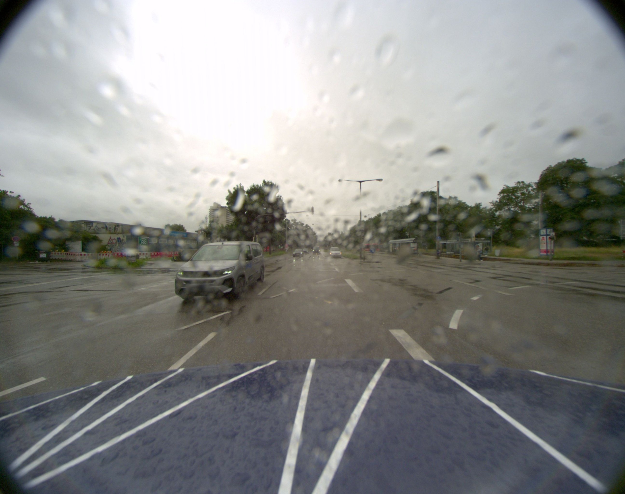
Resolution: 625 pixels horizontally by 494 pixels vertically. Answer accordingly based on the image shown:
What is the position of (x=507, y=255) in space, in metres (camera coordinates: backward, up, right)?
(-32.37, -0.94, 28.60)

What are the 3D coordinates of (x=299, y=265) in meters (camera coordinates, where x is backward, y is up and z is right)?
(-20.86, -1.49, -1.34)

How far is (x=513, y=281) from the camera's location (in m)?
10.5

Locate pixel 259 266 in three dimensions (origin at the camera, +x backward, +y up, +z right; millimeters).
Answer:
(-9121, -716, -2257)

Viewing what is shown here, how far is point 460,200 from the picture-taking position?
7884cm

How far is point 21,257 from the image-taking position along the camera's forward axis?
1090 inches

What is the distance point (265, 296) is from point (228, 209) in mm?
28214

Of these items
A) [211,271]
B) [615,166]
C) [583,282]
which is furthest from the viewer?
[615,166]

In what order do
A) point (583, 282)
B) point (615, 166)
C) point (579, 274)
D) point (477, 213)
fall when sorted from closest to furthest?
point (583, 282)
point (579, 274)
point (615, 166)
point (477, 213)

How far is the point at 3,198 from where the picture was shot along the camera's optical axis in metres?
25.5

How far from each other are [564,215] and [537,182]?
346 inches

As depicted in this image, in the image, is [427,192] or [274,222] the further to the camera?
[427,192]

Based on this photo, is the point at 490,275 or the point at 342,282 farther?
the point at 490,275

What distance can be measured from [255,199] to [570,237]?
58.7m

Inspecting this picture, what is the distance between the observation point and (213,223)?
36053mm

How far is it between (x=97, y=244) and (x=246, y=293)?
40772mm

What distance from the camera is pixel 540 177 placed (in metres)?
45.6

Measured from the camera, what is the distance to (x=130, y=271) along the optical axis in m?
17.7

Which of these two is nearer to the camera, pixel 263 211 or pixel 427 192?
pixel 263 211

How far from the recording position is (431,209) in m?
66.2

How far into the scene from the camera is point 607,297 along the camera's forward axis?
23.6 ft

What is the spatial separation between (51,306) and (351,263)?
64.8 ft

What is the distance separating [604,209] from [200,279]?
205 feet
